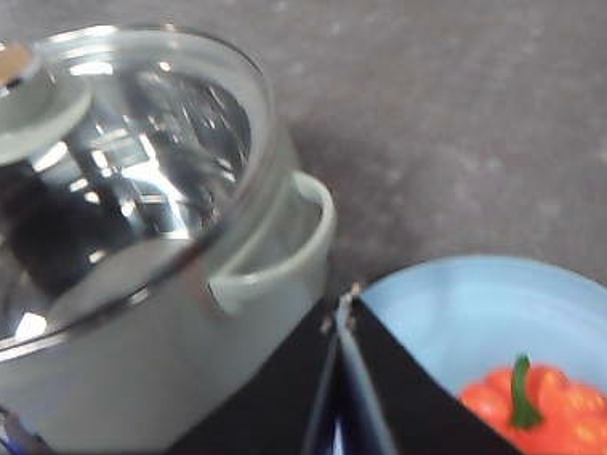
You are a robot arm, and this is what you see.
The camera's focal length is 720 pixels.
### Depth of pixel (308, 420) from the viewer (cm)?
9.0 cm

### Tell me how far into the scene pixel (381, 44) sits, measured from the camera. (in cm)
62.2 cm

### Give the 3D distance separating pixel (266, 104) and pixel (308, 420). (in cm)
28.7 cm

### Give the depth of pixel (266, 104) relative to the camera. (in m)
0.363 m

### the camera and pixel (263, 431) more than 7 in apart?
no

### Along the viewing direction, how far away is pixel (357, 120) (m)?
0.556 m

